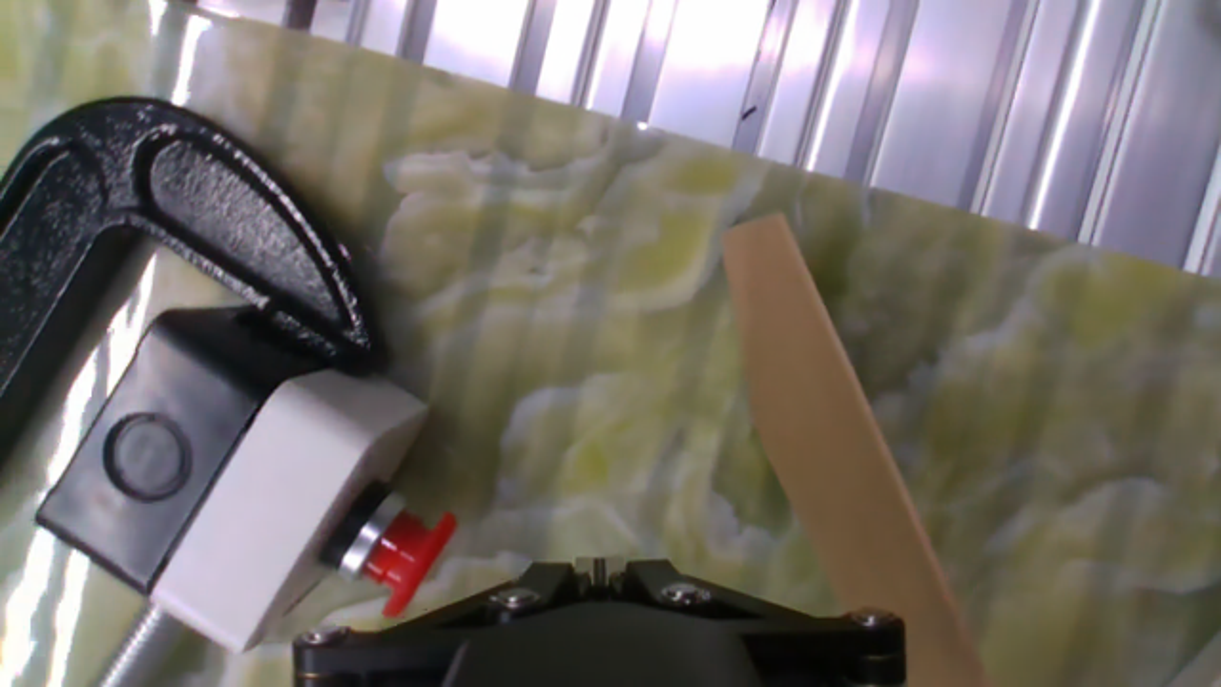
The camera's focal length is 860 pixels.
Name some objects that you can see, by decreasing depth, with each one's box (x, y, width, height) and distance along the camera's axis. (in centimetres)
black metal C-clamp: [0, 97, 425, 498]; 28.5 cm
brown cardboard strip: [723, 216, 263, 471]; 24.8 cm
emergency stop button box: [36, 307, 285, 288]; 23.2 cm

